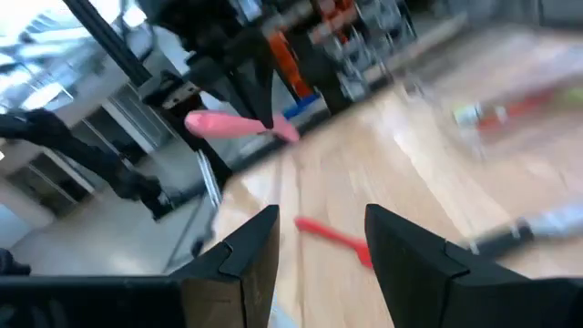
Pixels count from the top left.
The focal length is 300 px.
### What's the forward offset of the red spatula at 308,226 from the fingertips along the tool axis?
28.6 centimetres.

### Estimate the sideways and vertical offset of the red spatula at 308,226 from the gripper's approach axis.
1.2 centimetres right, 18.4 centimetres down.

